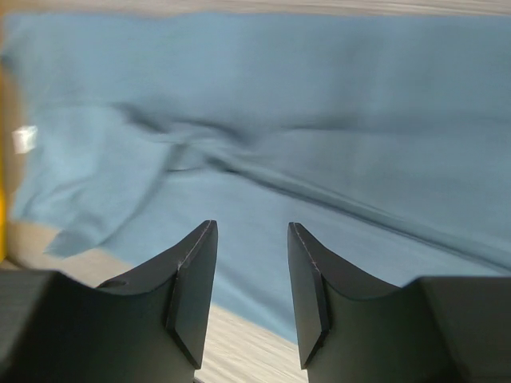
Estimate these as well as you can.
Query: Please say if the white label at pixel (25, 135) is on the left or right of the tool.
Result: Left
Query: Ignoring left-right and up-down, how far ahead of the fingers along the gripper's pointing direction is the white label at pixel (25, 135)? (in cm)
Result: About 19.5 cm
